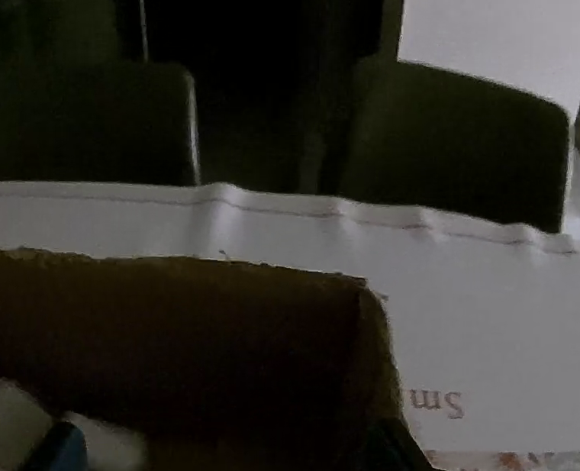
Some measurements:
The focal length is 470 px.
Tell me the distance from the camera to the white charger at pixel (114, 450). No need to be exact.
22 centimetres.
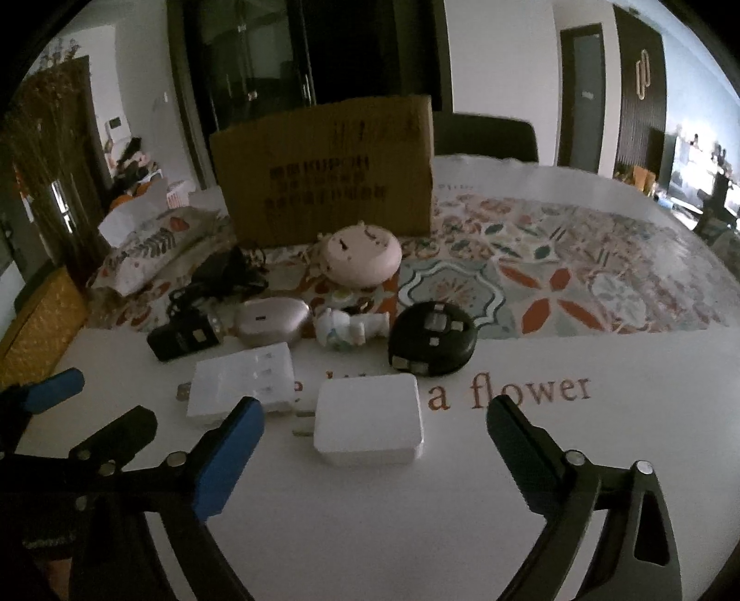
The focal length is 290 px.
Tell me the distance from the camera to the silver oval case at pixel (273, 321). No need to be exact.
19 centimetres.
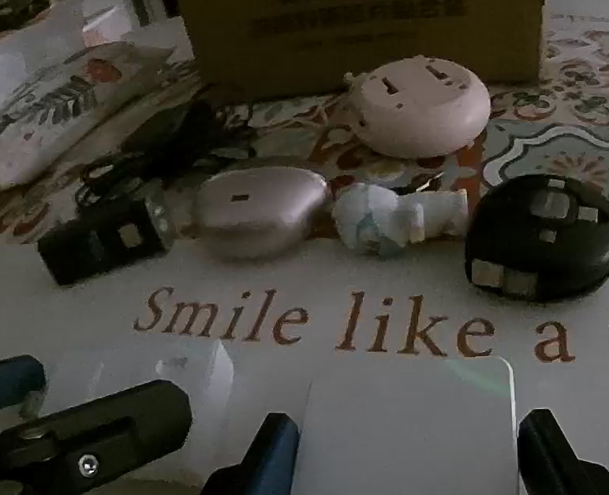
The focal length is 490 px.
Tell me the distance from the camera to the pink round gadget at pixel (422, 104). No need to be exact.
21 centimetres.
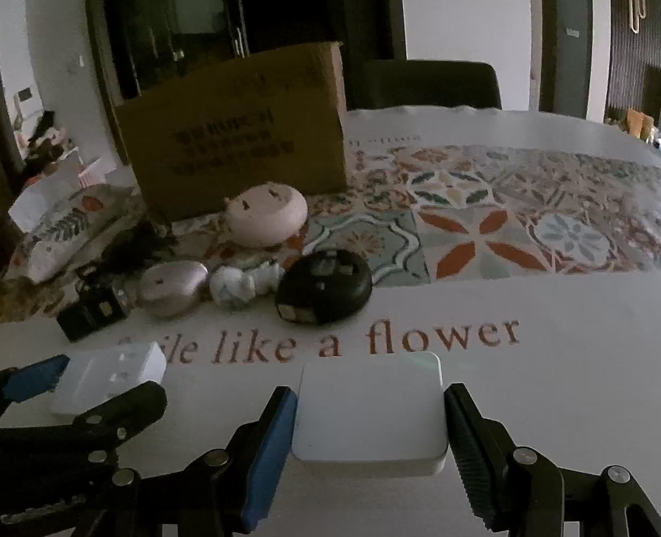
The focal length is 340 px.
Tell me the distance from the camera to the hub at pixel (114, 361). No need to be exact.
15 centimetres.
